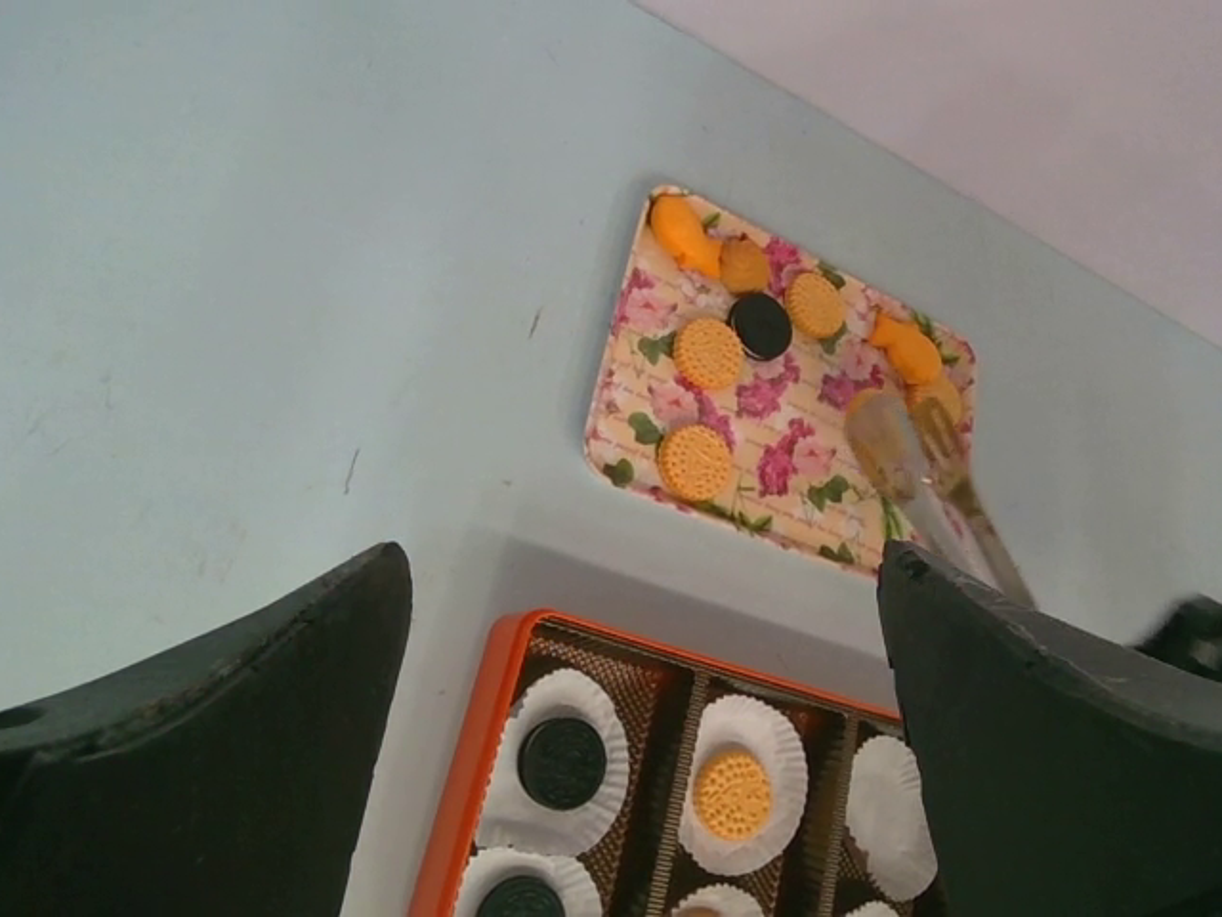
the black cookie at 560,753, width
No need to be exact.
Answer:
Roughly 2 inches.
So which is further, the white paper cup at 526,826 or the flowered tray at 800,501?
Answer:
The flowered tray.
Measure the straight-line distance from the flowered tray at 800,501 to the black cookie at 560,753. No need to be exact.
Answer:
Roughly 9 inches.
Guess how far the black cookie at 560,753 is from the lens. No need to be exact.
Answer:
Roughly 17 inches.
